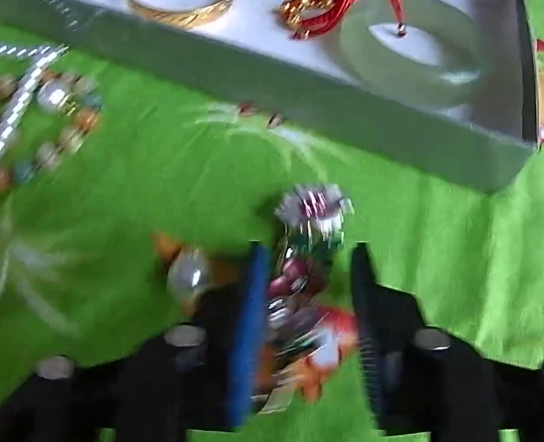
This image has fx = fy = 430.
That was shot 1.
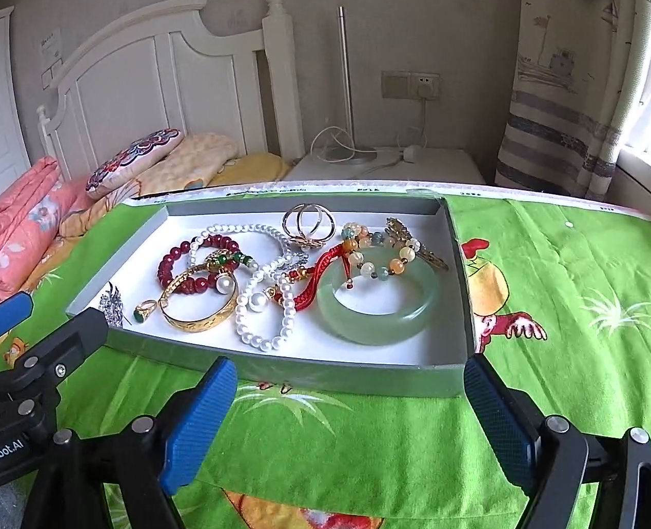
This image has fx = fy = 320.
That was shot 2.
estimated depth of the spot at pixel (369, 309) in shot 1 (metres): 0.09
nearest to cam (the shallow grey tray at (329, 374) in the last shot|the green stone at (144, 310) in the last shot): shallow grey tray
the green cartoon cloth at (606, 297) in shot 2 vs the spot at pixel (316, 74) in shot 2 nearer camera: green cartoon cloth at (606, 297) in shot 2
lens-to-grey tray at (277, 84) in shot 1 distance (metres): 0.15
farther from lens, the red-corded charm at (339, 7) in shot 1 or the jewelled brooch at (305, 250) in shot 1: red-corded charm
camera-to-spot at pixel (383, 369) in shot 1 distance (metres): 0.08
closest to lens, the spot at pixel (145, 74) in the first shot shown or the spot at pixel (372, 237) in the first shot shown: spot at pixel (372, 237) in the first shot shown
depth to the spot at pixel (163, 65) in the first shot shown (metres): 0.17
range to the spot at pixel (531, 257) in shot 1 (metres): 0.14
